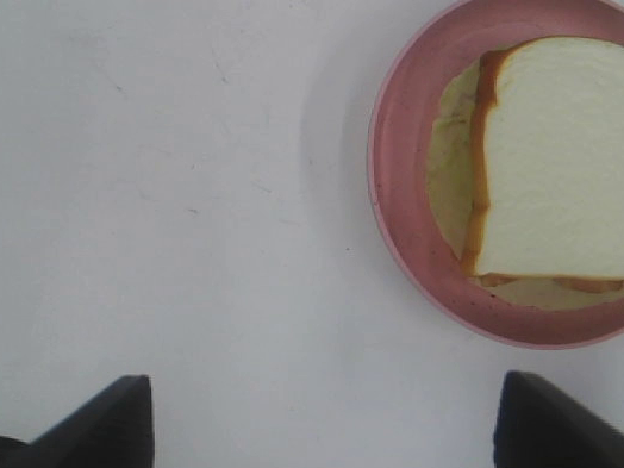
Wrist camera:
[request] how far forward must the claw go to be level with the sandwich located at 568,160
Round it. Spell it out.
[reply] Twenty-two centimetres.
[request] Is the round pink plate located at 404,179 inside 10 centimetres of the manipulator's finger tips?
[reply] No.
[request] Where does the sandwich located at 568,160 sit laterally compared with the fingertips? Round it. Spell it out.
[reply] Right fourteen centimetres.
